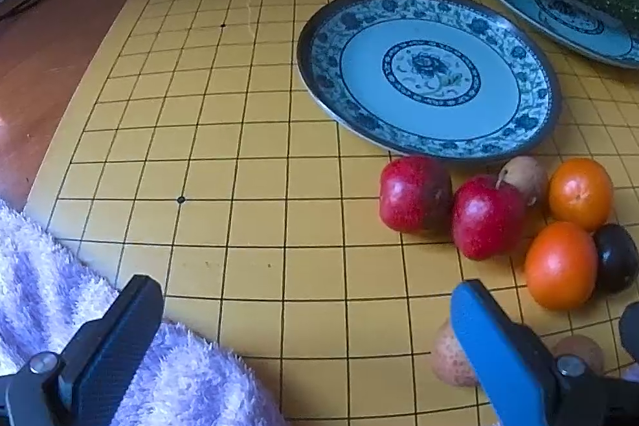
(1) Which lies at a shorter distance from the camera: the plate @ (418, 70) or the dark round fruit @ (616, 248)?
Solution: The dark round fruit
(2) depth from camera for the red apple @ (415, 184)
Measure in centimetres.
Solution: 13.8 centimetres
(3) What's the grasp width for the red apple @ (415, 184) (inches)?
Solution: 1.1 inches
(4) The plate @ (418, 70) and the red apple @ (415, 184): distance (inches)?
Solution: 3.8 inches
